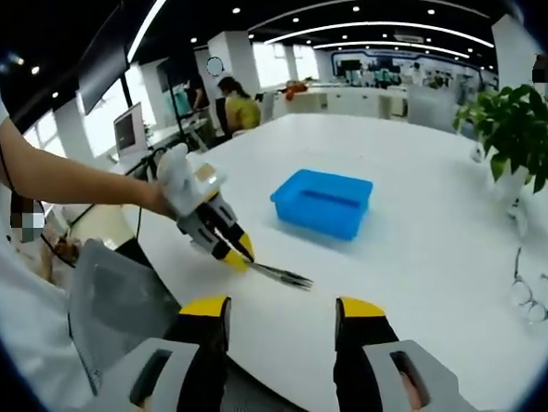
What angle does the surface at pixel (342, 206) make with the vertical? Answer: 86 degrees
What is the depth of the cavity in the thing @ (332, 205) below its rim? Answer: 4.6 centimetres
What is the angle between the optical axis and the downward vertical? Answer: 54 degrees
